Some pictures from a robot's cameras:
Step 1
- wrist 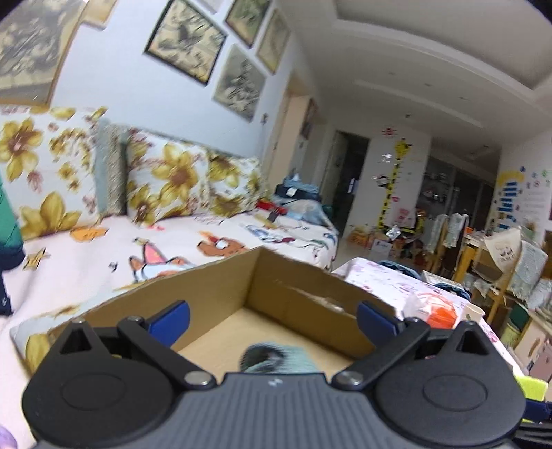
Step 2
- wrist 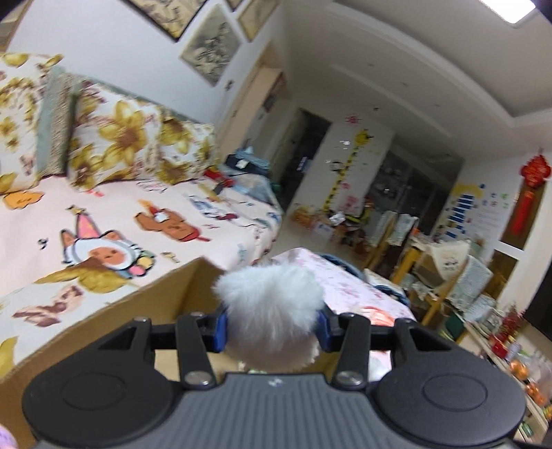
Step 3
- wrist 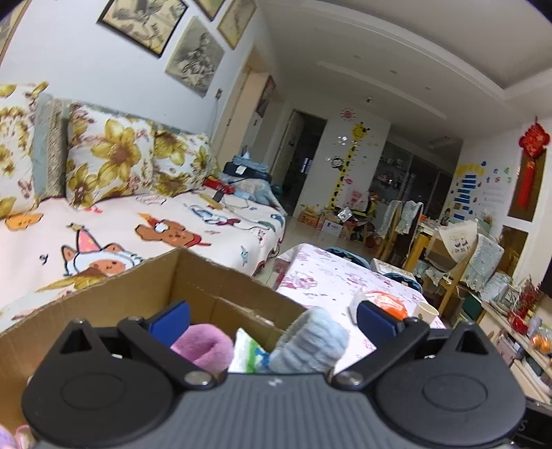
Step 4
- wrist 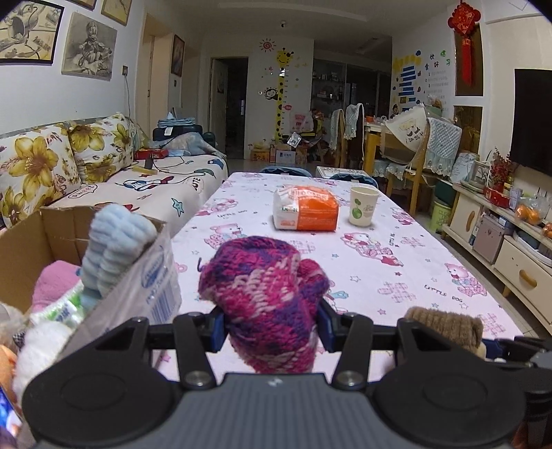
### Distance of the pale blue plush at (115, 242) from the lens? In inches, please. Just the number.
6.1

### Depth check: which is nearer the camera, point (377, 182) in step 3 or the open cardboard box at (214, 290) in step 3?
open cardboard box at (214, 290) in step 3

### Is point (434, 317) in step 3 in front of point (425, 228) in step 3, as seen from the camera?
Yes

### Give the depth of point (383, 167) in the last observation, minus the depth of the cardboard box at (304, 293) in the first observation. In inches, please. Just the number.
67.9

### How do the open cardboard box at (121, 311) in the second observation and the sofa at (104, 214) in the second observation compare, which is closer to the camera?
open cardboard box

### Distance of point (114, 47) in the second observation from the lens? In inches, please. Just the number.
27.2

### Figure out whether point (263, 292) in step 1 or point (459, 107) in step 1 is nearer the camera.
point (263, 292) in step 1

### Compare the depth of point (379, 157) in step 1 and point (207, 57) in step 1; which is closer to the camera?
point (207, 57) in step 1

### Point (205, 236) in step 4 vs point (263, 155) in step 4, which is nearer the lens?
point (205, 236) in step 4

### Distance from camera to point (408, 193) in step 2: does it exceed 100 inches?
Yes

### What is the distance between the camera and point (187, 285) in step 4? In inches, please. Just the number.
12.8

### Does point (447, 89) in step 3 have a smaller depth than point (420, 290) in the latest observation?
No

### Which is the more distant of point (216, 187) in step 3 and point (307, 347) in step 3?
point (216, 187) in step 3

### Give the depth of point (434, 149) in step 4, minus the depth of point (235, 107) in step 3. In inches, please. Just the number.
-48.8

